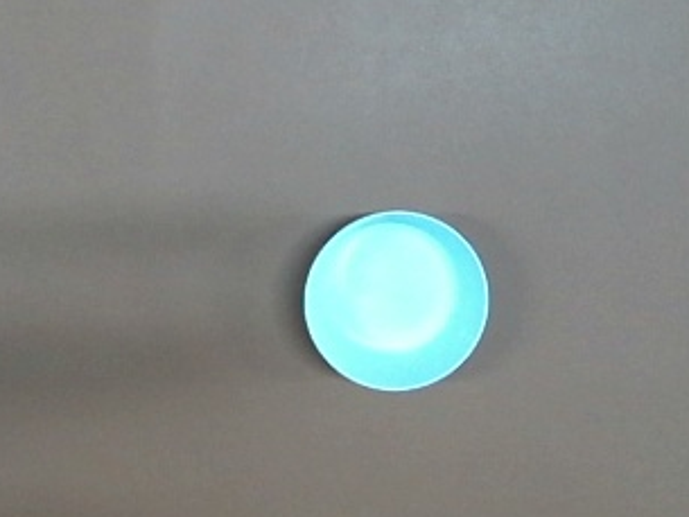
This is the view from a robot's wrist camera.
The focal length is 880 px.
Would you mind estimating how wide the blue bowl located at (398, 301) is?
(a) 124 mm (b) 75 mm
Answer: (a) 124 mm
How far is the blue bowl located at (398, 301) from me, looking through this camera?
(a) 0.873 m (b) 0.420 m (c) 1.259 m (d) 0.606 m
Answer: (d) 0.606 m
